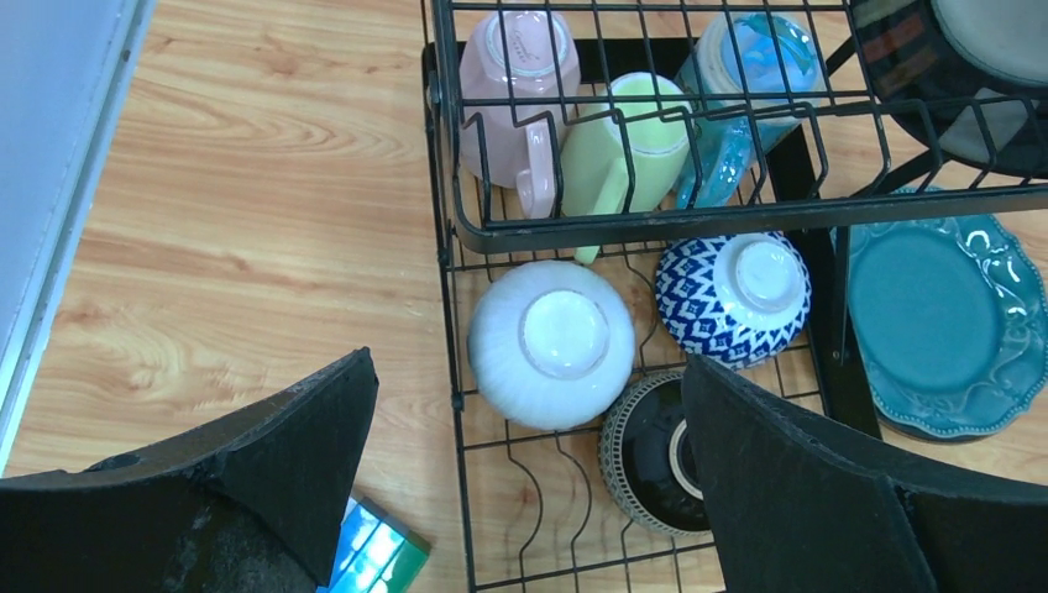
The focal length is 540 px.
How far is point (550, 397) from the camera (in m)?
0.326
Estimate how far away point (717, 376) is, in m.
0.124
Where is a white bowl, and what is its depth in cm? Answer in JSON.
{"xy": [554, 341], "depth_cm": 31.8}
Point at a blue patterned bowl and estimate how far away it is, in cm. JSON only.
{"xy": [732, 297], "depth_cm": 35.8}
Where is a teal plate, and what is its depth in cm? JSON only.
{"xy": [946, 329], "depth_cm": 43.7}
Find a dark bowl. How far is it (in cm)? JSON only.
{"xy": [643, 451], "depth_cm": 33.3}
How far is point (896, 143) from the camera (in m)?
0.496
